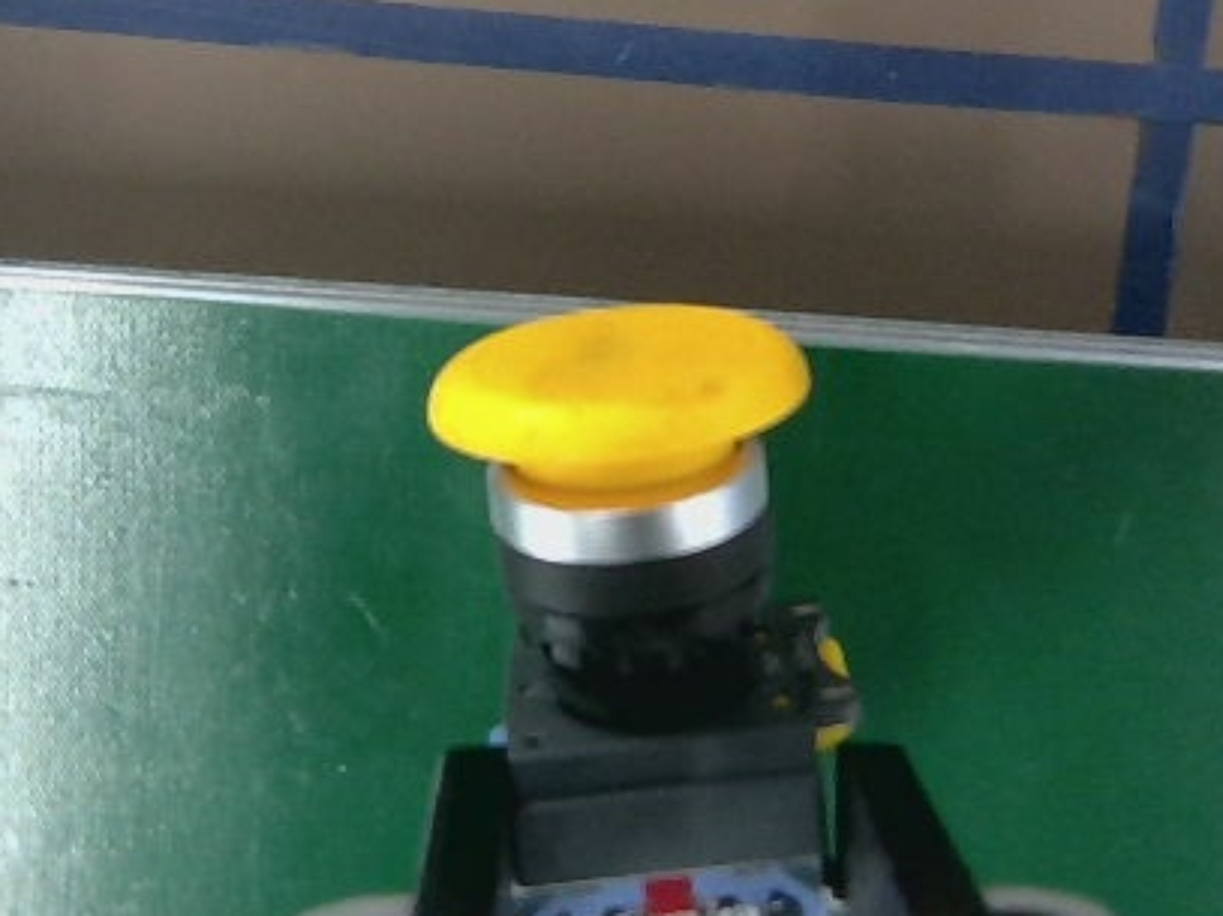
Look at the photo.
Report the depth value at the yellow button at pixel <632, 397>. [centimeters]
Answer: Estimated at 14.2 centimeters.
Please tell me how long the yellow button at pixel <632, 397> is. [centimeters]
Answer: I make the yellow button at pixel <632, 397> about 4.0 centimeters.
